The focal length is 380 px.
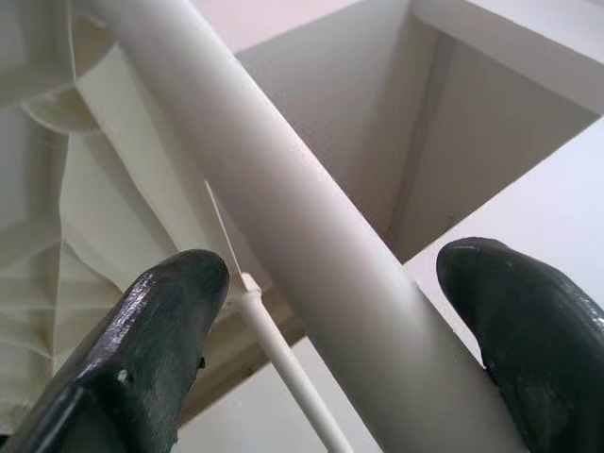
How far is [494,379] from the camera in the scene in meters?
0.073

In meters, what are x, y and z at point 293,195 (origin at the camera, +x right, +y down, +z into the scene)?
(-0.002, -0.007, 0.091)

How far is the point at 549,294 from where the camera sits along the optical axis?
64mm

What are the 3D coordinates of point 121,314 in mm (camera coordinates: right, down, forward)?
(-30, 15, 63)

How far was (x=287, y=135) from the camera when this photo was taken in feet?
0.337

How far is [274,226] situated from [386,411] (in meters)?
0.046

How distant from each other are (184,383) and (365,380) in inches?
1.43

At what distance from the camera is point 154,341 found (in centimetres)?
6.4

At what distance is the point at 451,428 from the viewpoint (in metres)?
0.071

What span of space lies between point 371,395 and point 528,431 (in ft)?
0.091

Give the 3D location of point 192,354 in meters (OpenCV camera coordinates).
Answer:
(-0.023, 0.027, 0.078)

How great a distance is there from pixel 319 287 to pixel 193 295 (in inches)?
1.06

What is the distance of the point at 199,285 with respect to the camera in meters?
0.084

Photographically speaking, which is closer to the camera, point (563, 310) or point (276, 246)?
point (563, 310)

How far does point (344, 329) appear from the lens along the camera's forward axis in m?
0.081

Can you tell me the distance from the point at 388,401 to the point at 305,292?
0.028m

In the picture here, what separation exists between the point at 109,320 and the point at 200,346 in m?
0.025

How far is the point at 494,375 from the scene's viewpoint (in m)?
0.073

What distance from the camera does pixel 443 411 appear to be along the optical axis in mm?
73

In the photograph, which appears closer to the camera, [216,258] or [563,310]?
[563,310]
